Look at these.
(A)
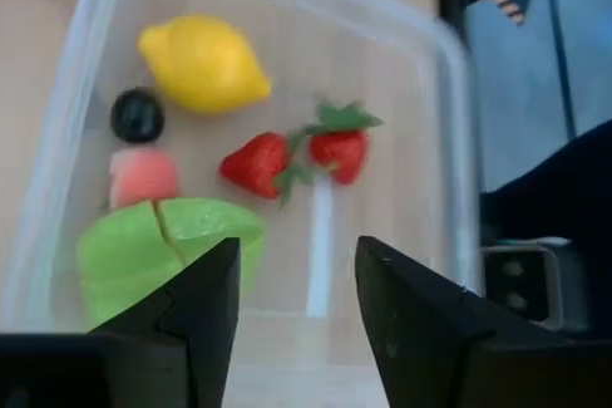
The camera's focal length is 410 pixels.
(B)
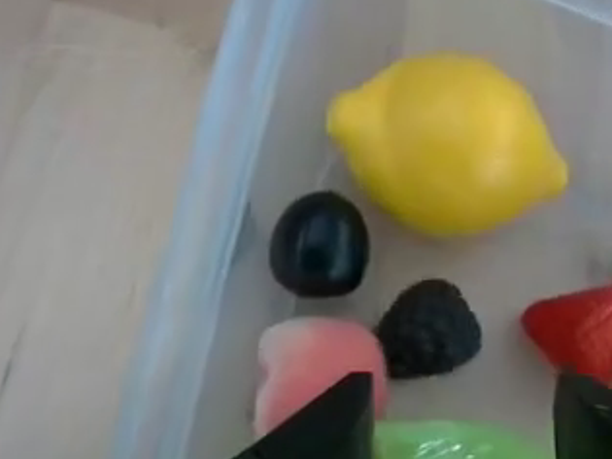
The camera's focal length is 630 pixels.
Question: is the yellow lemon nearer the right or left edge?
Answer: Right

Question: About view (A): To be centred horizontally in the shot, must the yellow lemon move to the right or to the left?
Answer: Right

